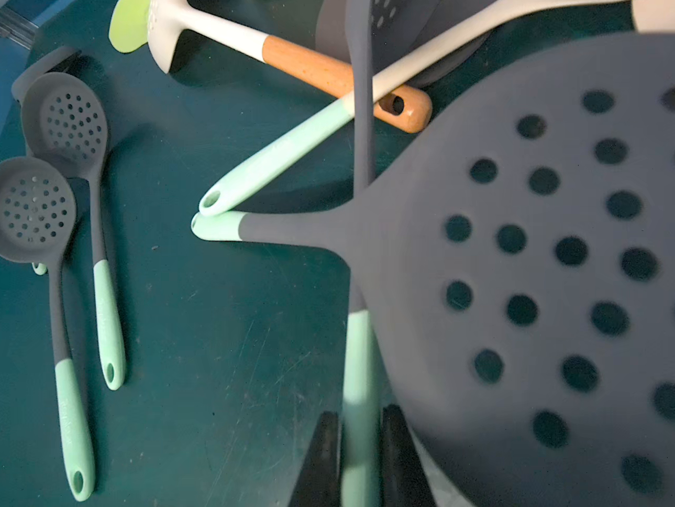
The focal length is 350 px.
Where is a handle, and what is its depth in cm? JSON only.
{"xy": [109, 324], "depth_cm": 28.6}
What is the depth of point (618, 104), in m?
0.07
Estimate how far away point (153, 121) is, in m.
0.35
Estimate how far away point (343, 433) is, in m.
0.09
